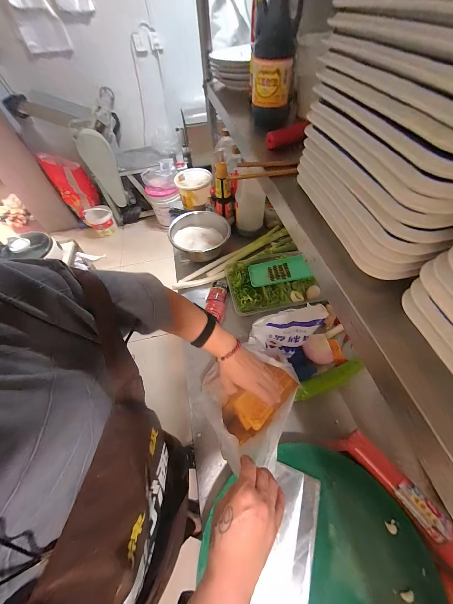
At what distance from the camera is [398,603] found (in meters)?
0.36

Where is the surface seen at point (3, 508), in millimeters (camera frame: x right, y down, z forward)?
(-157, 146, 155)

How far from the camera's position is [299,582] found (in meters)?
0.38

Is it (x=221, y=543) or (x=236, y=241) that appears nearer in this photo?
(x=221, y=543)

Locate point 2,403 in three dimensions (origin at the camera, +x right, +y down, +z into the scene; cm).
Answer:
(-17.7, 8.0, 17.4)

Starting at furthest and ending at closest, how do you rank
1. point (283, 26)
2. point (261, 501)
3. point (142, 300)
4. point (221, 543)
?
point (283, 26) → point (142, 300) → point (261, 501) → point (221, 543)

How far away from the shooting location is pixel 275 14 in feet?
1.46

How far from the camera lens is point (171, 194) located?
2026 millimetres

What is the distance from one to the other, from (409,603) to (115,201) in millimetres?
2728

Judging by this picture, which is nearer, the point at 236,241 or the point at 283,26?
the point at 283,26

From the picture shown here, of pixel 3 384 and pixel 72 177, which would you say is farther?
pixel 72 177

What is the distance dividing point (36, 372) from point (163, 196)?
2.15 meters

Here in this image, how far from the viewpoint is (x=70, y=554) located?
0.18 metres

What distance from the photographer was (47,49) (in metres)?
1.53

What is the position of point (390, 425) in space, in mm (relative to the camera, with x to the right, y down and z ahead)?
(392, 294, 525)

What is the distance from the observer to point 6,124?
1.71 meters

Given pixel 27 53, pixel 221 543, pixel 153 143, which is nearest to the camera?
pixel 221 543

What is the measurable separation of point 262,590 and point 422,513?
0.33 m

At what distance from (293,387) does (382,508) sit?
26.2 cm

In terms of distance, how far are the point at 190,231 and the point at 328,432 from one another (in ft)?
2.64

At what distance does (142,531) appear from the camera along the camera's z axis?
25.9 cm

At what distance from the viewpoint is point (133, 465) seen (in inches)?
10.13

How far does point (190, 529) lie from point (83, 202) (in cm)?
260.5
